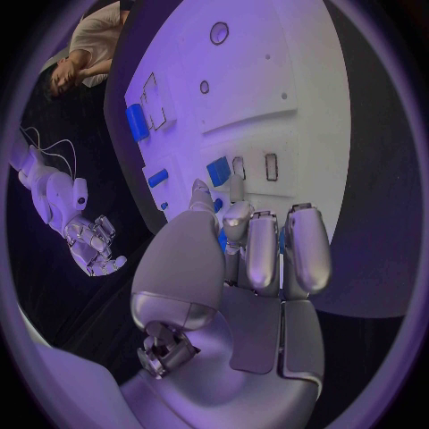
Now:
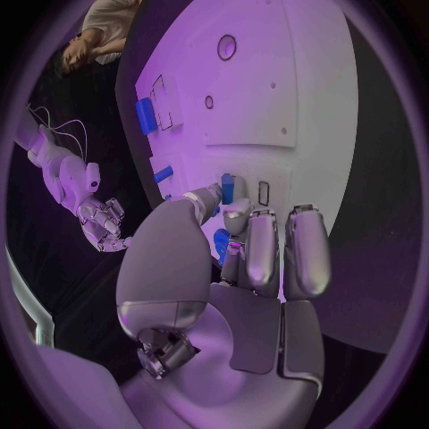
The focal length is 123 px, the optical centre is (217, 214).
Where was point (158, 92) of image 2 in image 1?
[149, 94]
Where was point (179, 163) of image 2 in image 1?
[174, 163]
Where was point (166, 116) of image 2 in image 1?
[159, 113]
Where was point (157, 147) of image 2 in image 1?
[150, 153]
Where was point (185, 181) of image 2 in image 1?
[181, 181]
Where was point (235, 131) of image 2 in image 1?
[234, 108]
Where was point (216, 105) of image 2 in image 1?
[212, 89]
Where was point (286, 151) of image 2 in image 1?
[288, 117]
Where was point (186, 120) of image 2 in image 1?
[180, 114]
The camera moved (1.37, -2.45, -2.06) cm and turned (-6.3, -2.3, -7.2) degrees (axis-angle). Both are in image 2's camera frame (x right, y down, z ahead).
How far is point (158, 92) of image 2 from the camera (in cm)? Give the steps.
Match in image 1: (149, 94)
Lens distortion: too large to triangulate
Estimated depth ≈ 14.0 cm
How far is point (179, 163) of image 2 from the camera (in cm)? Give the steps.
Match in image 1: (174, 163)
Lens distortion: too large to triangulate
Estimated depth ≈ 20.5 cm
